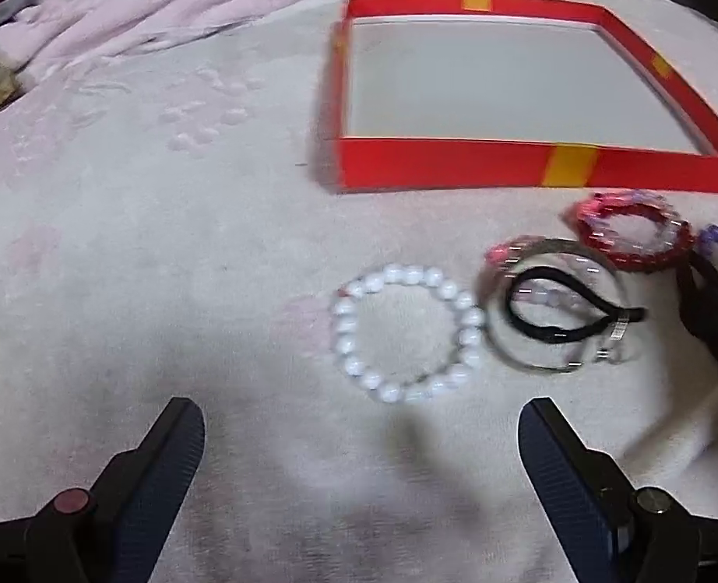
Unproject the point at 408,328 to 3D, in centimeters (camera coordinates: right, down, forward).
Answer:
(2.1, 1.6, 20.2)

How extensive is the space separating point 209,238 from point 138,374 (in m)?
0.083

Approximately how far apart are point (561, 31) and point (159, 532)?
0.488 meters

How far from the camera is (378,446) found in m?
0.172

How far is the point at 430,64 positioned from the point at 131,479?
351 mm

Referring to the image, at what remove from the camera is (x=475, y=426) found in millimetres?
174

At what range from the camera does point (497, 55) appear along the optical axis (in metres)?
0.348

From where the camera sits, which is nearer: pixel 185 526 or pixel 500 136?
pixel 185 526

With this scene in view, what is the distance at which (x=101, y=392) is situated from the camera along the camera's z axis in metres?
0.189

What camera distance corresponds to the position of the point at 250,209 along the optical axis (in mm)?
254

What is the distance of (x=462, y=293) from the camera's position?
20.9 cm

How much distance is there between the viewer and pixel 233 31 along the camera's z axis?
1.556 feet

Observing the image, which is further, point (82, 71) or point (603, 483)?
point (82, 71)

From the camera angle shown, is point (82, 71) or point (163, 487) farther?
point (82, 71)

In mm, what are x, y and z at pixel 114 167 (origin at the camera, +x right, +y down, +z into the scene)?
(-168, -84, 291)

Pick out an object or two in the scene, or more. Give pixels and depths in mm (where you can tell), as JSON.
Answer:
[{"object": "pink blanket", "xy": [85, 288], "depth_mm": 225}, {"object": "white bracelet", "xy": [406, 334]}, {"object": "black hair tie", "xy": [559, 304]}]

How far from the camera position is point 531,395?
0.180 metres

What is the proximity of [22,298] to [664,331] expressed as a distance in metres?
0.335
